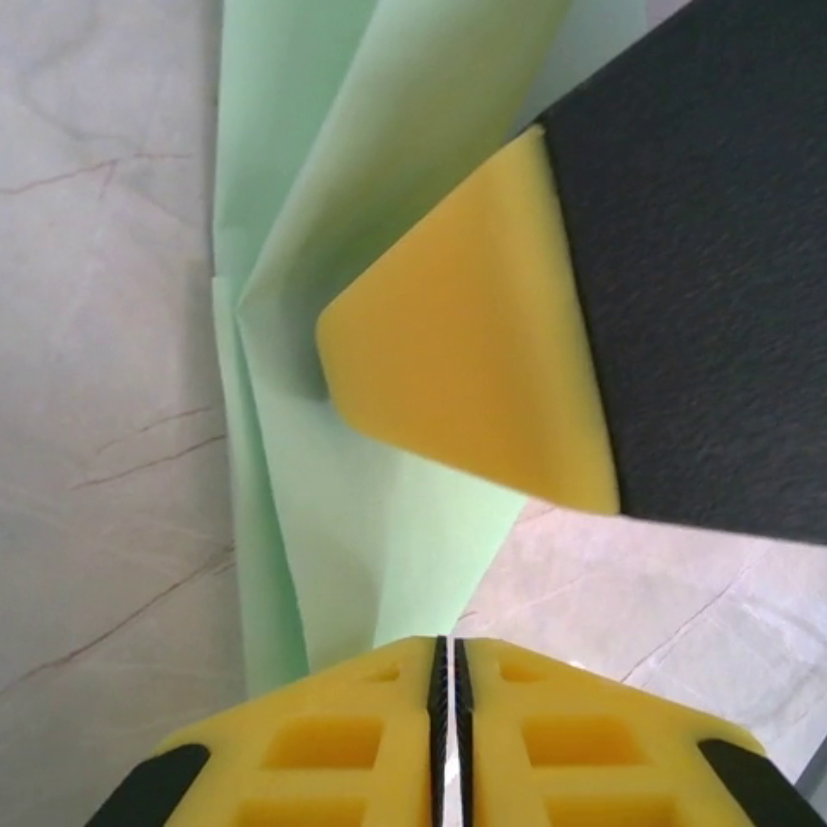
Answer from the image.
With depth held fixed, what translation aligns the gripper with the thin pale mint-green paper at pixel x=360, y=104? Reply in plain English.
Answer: 1.2 cm left and 7.0 cm up should do it.
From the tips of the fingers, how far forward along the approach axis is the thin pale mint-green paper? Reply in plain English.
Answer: It's 3.2 cm.
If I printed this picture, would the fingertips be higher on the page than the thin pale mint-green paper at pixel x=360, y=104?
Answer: No.
